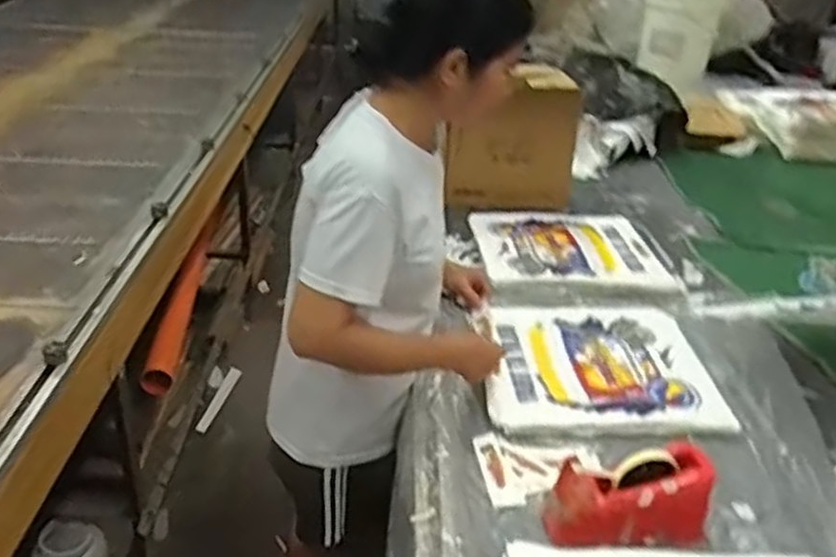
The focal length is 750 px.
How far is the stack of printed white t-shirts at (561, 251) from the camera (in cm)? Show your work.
Opposite edges: (479, 251), (671, 259)
Real span ≈ 41.9 cm
Apparent span = √((671 - 479)² + (259 - 251)²) = 192 px
Distance from the camera = focal length × real span / apparent span = 750 × 41.9 / 192 = 163.7 cm
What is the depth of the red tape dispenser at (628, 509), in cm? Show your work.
Opposite edges: (548, 496), (711, 495)
Real span ≈ 20.7 cm
Apparent span = √((711 - 548)² + (496 - 495)²) = 163 px
Distance from the camera = focal length × real span / apparent span = 750 × 20.7 / 163 = 95.2 cm
